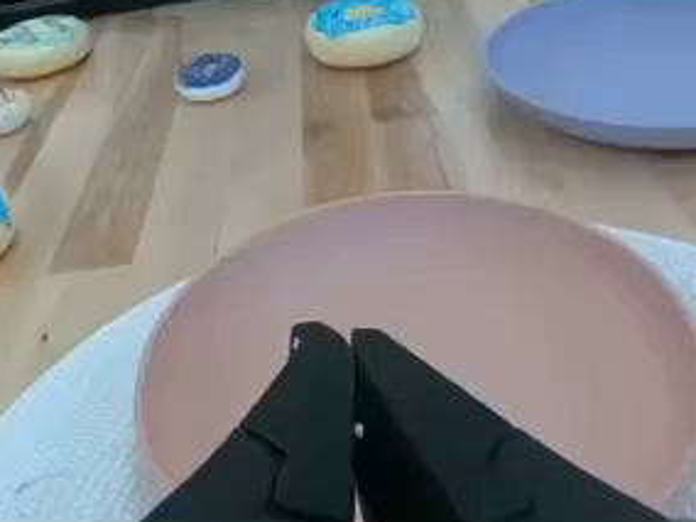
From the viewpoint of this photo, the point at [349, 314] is 33 cm away.
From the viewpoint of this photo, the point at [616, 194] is 39 cm away.
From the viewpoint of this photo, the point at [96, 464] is 29 cm away.
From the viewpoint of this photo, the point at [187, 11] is 69 cm away.
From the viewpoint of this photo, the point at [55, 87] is 59 cm away.
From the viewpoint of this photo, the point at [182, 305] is 32 cm away.
